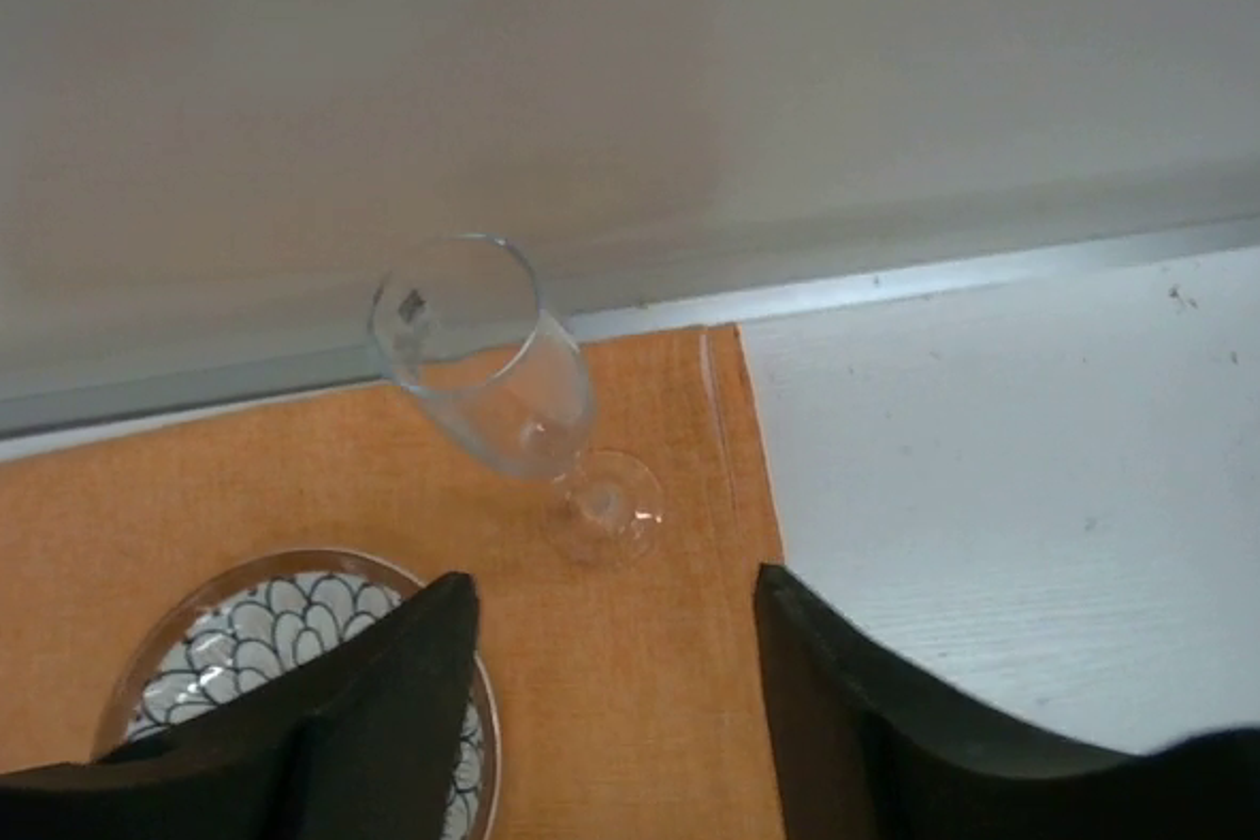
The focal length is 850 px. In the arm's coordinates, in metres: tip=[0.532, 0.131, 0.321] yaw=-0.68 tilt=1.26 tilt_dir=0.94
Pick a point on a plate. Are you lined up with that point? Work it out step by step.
Plate: at (280, 623)
Going straight down, the gripper lands at: (725, 731)
Error right in the picture ≈ -0.226 m
Error up in the picture ≈ 0.057 m
Picture right, in the arm's axes = (cos(yaw), sin(yaw)) = (cos(-0.68), sin(-0.68)) = (0.778, -0.629)
Picture up, in the arm's axes = (-sin(yaw), cos(yaw)) = (0.629, 0.778)
Move = error right × picture right + error up × picture up = -0.226 × (0.778, -0.629) + 0.057 × (0.629, 0.778) = (-0.140, 0.186) m
New position = tip + move = (0.532, 0.131) + (-0.140, 0.186) = (0.392, 0.317) m
Distance to move = √((-0.140)² + 0.186²) = 0.233 m
Lined up (within 0.02 m)? 0.233 ≥ 0.02, so no
